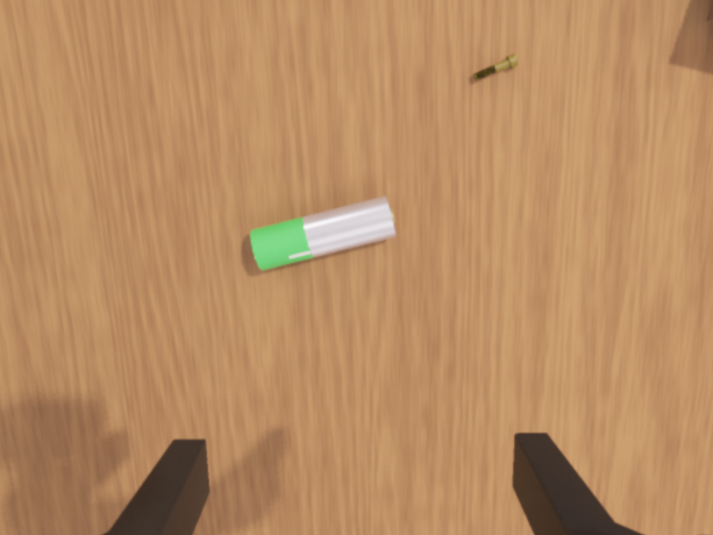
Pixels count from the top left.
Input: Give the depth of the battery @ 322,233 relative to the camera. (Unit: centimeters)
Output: I'd estimate 29.2 centimeters.
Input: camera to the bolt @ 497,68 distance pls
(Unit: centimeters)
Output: It's roughly 29.0 centimeters from the lens.
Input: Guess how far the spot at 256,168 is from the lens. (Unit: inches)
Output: 12.0 inches.
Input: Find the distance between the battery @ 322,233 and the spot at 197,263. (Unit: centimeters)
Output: I'd say 7.3 centimeters.
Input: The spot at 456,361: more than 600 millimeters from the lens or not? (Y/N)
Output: N.
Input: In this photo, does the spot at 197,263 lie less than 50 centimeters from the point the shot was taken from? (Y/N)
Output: Y.
